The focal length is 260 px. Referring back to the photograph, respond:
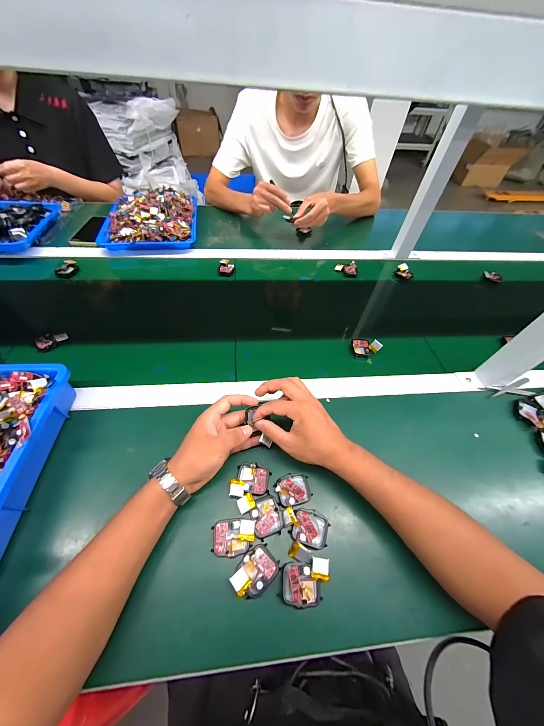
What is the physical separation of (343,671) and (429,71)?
558mm

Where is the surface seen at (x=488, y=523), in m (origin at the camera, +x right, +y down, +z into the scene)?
(0.298, 0.221, 0.351)

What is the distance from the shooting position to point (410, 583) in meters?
0.303

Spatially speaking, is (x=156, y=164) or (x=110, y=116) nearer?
(x=110, y=116)

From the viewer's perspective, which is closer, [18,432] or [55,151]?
[18,432]

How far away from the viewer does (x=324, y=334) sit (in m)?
1.164

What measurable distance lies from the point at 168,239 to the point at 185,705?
2.857ft

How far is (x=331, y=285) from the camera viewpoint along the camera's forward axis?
1.058m

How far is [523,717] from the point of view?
7.90 inches

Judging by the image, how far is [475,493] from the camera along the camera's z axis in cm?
36.9

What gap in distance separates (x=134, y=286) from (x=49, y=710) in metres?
1.193

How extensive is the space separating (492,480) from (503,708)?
0.244 meters

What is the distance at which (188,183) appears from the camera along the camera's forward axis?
139.0 cm

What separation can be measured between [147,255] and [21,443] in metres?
0.522

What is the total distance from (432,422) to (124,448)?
1.603 ft

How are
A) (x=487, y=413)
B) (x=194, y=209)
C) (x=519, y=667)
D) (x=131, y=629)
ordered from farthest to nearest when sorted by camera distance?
(x=194, y=209), (x=487, y=413), (x=131, y=629), (x=519, y=667)

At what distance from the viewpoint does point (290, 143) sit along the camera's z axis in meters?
0.800

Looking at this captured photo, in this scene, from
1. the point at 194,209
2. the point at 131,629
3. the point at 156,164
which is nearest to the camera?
the point at 131,629

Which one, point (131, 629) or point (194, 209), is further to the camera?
point (194, 209)

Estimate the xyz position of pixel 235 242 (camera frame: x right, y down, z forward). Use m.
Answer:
(-0.105, -0.347, 0.740)

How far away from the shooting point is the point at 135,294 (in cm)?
113.7

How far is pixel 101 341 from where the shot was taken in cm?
104.8

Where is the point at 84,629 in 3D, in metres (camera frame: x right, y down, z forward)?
(-0.170, 0.240, 0.230)
